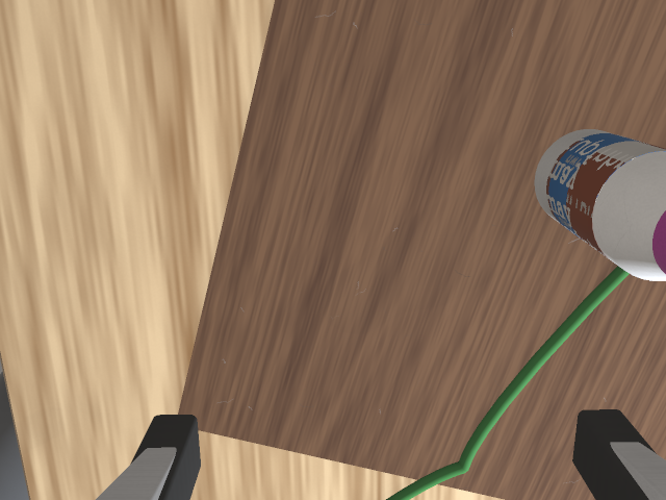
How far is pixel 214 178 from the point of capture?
0.269m

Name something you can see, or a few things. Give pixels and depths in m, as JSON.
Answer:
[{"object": "bottle", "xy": [609, 197], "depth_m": 0.202}]

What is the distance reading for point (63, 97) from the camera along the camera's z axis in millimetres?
257

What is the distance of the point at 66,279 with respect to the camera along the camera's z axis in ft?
0.924

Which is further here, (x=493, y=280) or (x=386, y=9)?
(x=493, y=280)

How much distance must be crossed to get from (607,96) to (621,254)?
0.295 ft

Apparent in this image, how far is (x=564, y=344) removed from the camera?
0.963ft

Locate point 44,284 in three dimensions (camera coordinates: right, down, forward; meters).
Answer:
(-0.132, 0.016, 0.282)

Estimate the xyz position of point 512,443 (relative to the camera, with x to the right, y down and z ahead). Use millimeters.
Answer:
(90, 97, 310)

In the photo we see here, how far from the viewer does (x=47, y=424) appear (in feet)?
1.000

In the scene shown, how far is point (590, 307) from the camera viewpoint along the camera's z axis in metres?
0.281

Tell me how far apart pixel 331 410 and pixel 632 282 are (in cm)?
15.4

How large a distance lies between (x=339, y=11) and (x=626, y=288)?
0.587 ft

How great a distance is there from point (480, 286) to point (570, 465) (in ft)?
0.367

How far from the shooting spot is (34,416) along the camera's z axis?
303 mm

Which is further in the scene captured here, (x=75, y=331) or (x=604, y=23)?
(x=75, y=331)

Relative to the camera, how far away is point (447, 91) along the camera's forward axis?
256 millimetres

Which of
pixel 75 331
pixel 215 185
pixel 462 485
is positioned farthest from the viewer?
pixel 462 485
